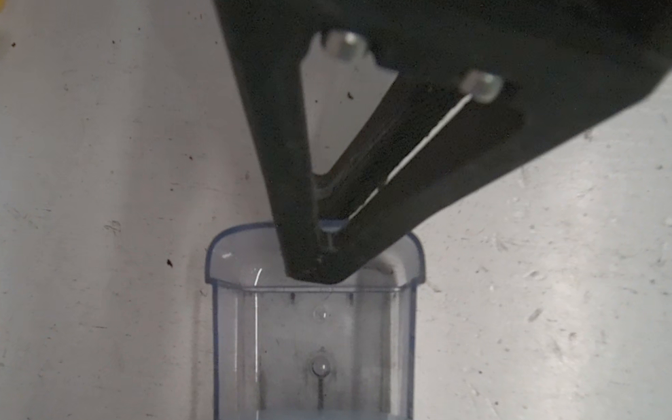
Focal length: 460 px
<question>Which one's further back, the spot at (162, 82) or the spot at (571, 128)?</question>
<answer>Farther: the spot at (162, 82)</answer>
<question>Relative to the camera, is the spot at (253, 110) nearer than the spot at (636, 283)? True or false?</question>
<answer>true</answer>
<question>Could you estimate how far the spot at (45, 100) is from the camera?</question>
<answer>It's about 16.4 centimeters away.</answer>
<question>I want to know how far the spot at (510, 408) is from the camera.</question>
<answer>13.4 centimeters.</answer>
